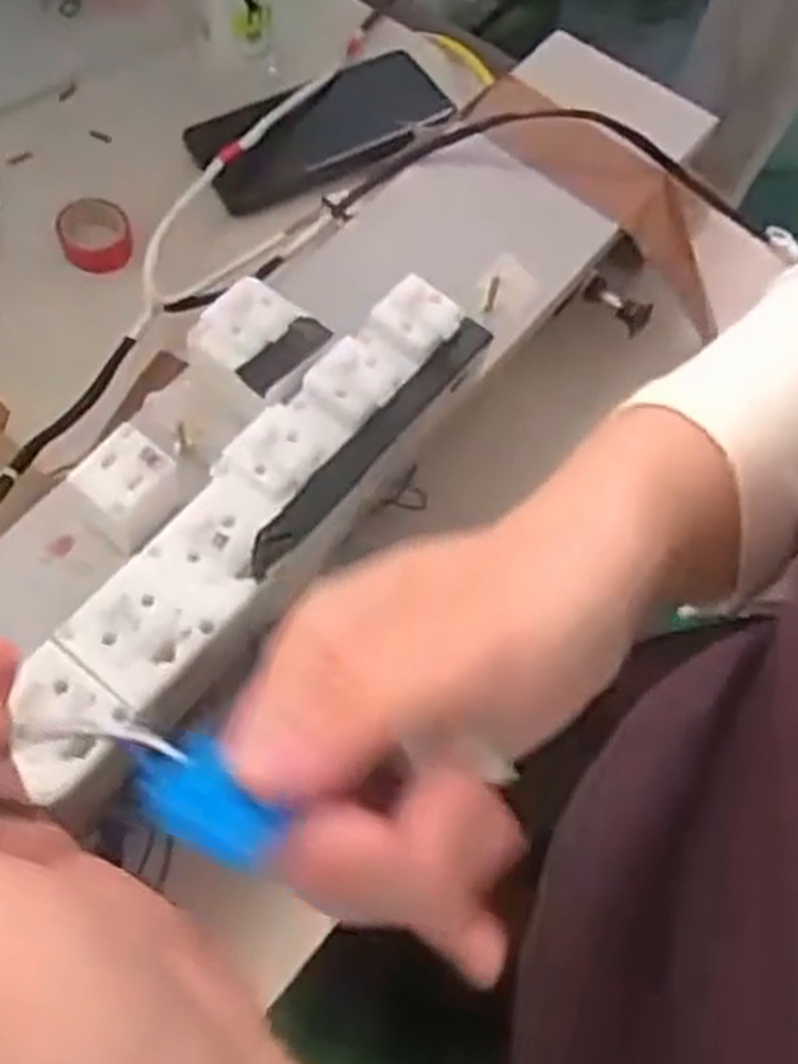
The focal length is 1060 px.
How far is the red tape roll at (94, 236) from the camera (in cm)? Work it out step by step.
Edge pixels: (56, 236), (133, 236)
Actual span ≈ 4.5 cm
Span in the image = 133 − 56 = 77 px
Depth = focal length × actual span / span in the image = 1060 × 4.5 / 77 = 61.9 cm
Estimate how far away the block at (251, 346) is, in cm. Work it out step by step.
Edge pixels: (205, 309), (300, 374)
Actual span ≈ 5.1 cm
Span in the image = √((300 − 205)² + (374 − 309)²) = 115 px
Depth = focal length × actual span / span in the image = 1060 × 5.1 / 115 = 47.0 cm
